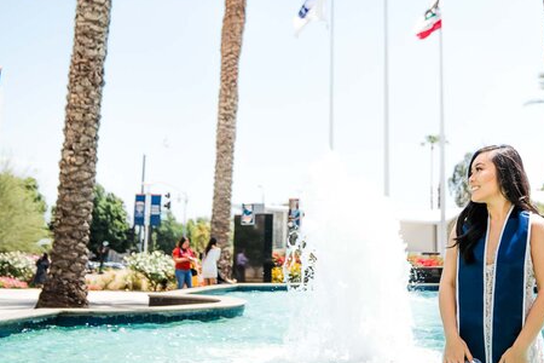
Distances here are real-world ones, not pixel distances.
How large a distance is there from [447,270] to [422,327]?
418 inches

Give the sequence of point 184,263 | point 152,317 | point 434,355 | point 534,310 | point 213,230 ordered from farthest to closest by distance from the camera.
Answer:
point 213,230, point 184,263, point 152,317, point 434,355, point 534,310

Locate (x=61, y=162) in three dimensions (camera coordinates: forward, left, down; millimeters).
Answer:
(14342, 3627, -361)

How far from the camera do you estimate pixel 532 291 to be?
11.3 ft

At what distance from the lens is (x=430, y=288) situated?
92.4 ft

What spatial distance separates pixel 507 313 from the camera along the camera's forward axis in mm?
3364

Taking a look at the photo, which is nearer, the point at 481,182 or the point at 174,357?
the point at 481,182

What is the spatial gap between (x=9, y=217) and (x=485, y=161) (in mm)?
33031

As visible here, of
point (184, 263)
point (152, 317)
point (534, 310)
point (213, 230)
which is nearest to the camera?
point (534, 310)

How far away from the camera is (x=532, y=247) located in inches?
130

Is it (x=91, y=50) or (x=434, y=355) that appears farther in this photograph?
(x=91, y=50)

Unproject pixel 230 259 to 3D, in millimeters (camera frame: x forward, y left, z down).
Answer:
(25131, 1227, 2370)

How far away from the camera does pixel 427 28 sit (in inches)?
940

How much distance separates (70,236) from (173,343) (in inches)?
151

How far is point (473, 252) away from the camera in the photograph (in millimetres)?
3459

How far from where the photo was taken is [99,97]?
47.1 feet

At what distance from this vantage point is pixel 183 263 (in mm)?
19895

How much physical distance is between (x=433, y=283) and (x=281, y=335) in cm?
1716

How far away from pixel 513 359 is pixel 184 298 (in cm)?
1235

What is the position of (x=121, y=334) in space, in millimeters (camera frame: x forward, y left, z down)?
(12144, 2144, 2193)

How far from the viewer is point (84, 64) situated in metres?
14.2

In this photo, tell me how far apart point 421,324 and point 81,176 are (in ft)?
21.4
